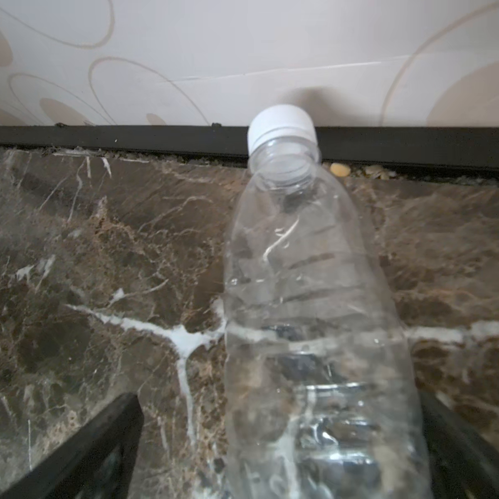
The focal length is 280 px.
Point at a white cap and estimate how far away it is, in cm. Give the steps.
Position in the image: (281, 120)
Edge pixels: (248, 132), (312, 121)
Size in the image = √((312 - 248)² + (132 - 121)²) = 65 px
Actual size ≈ 3.0 cm
Distance = focal length · actual size / size in the image = 280 · 3.0 / 65 = 12.9 cm
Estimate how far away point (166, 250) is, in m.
0.17
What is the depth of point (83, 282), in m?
0.19
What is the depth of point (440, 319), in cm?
10.8
